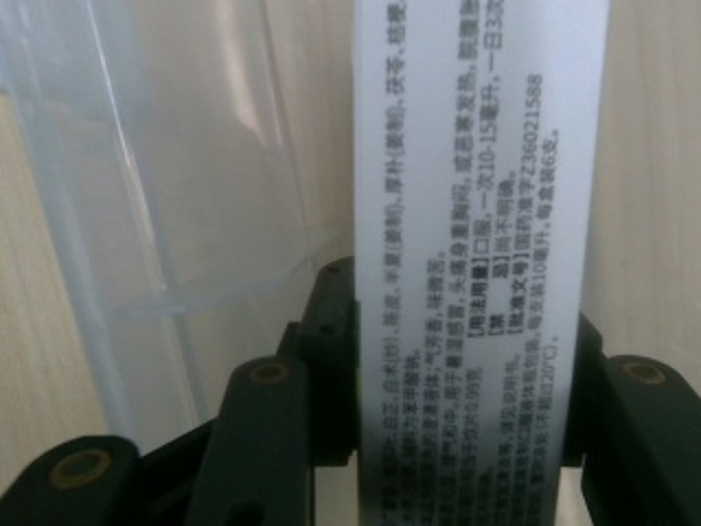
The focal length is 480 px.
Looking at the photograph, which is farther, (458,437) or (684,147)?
(684,147)

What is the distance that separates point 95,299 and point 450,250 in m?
0.150

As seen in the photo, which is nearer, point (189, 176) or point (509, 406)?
point (509, 406)

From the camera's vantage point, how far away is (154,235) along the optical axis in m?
0.165

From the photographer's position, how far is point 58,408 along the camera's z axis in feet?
0.589

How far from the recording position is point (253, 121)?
0.155 meters

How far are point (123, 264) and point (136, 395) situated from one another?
0.157 feet

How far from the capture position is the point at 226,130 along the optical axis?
0.156 m

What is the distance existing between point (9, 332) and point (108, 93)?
0.301 ft

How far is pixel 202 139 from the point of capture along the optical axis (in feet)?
0.517

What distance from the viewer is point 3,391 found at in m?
0.180

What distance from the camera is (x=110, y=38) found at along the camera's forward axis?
0.508 feet

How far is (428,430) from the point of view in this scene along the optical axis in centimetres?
6.8

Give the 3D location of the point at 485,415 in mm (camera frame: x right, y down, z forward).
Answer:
(19, 22, 66)

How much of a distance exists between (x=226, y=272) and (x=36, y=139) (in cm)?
7.6

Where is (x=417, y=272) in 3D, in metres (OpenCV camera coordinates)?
(0.009, 0.001, 0.062)

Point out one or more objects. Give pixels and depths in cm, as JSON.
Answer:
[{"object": "carton", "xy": [474, 220], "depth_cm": 6.0}]

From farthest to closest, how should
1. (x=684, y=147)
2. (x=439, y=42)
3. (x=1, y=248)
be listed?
(x=1, y=248) > (x=684, y=147) > (x=439, y=42)
